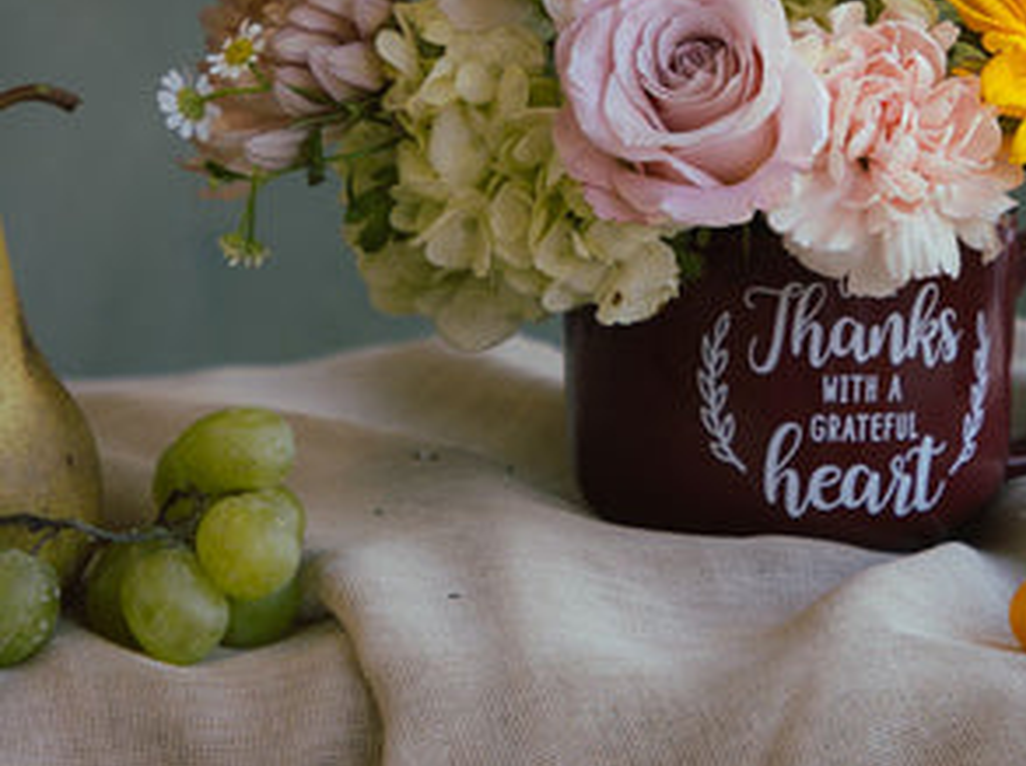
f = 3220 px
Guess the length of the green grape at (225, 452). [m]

~0.029m

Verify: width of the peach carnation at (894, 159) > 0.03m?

yes

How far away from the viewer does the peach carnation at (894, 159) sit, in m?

~0.646m

